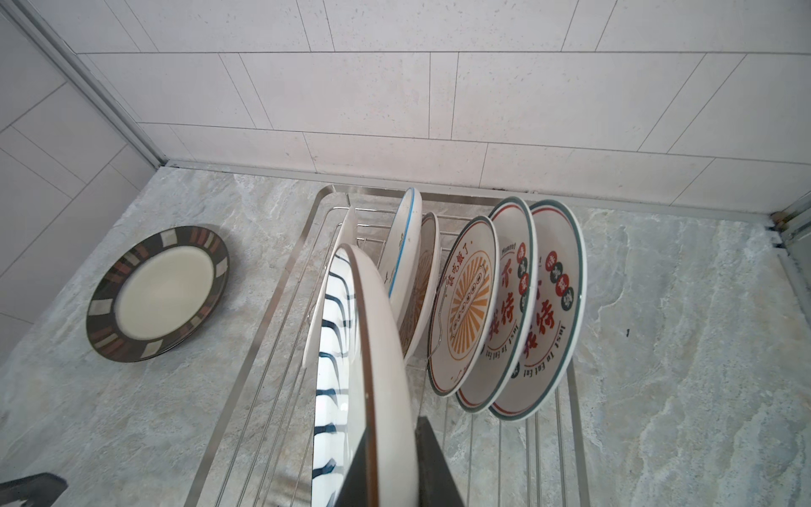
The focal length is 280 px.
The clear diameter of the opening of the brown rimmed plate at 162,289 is 20.1 cm.
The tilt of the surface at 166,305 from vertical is 89 degrees.
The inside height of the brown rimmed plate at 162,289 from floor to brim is 1.6 cm.
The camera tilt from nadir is 34 degrees.
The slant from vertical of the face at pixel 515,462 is 88 degrees.
